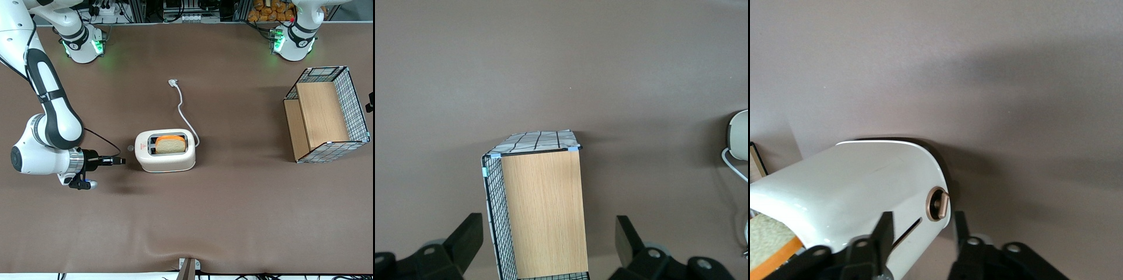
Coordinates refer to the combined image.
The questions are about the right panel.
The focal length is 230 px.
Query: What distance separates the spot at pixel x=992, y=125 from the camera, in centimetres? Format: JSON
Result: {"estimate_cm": 23.6}
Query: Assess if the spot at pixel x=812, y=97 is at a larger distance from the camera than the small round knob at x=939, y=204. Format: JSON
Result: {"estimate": true}
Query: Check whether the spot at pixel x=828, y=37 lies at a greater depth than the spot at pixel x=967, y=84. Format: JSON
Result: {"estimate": true}
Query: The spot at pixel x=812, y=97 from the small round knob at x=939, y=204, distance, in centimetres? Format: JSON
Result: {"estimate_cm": 30.3}
